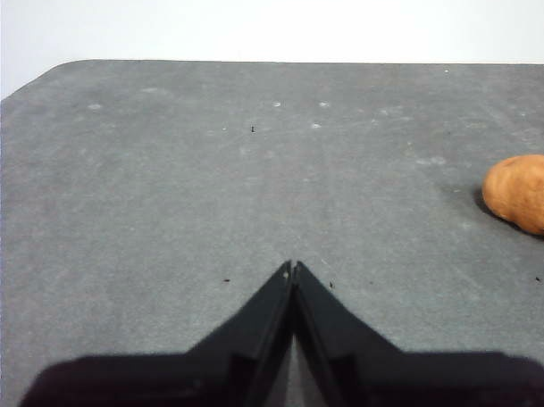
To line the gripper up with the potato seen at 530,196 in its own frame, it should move 17.9 cm to the right and 3.8 cm down.
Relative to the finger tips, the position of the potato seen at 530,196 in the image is higher.
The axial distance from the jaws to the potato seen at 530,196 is 17.2 cm.
